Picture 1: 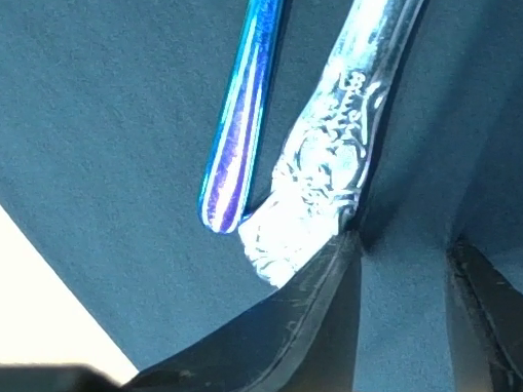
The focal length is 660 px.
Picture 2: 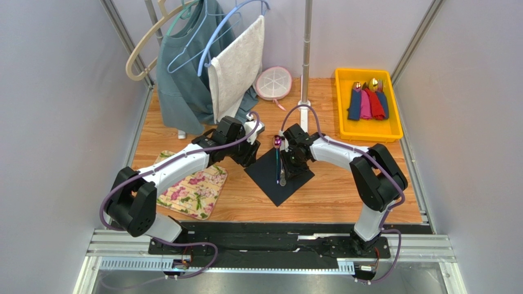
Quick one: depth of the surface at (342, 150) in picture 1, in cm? 13.6cm.
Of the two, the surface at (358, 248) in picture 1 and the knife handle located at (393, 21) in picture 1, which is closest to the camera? The knife handle located at (393, 21) in picture 1.
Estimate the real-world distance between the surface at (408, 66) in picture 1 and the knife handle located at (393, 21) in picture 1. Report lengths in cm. 1.0cm.
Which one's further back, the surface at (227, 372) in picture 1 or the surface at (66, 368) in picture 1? The surface at (227, 372) in picture 1.
